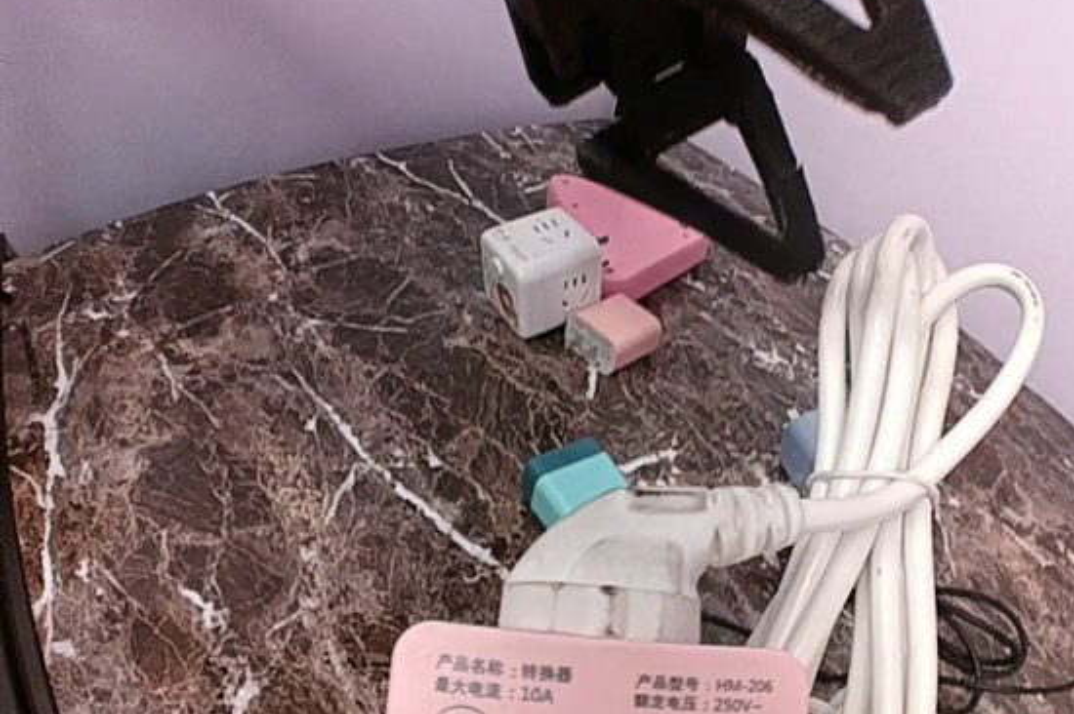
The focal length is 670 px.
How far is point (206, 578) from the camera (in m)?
0.261
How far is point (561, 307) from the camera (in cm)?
40.0
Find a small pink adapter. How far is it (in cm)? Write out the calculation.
Pixel: (614, 334)
Opposite edges: (575, 351), (652, 312)
Span in pixels = √((652 − 575)² + (351 − 312)²) = 86 px
True span ≈ 5.3 cm
Depth = focal length × true span / span in pixels = 670 × 5.3 / 86 = 41.3 cm
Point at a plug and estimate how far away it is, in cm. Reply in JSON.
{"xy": [625, 553], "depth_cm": 10.0}
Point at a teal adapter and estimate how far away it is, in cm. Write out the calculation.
Pixel: (573, 475)
Opposite edges: (525, 500), (610, 457)
Span in pixels = √((610 − 525)² + (500 − 457)²) = 95 px
True span ≈ 4.6 cm
Depth = focal length × true span / span in pixels = 670 × 4.6 / 95 = 32.4 cm
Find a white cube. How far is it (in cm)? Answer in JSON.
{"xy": [537, 266], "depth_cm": 37.2}
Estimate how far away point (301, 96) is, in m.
0.508
